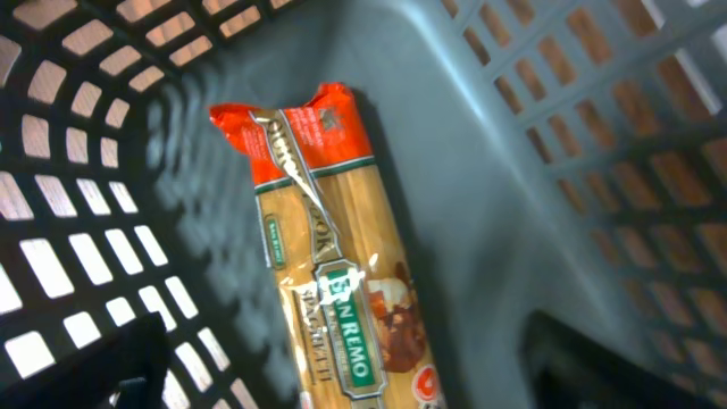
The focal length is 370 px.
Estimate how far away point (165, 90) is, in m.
0.234
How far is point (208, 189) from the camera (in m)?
0.245
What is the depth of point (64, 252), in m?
0.163
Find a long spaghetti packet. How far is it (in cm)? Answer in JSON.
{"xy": [334, 250], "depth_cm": 19.5}
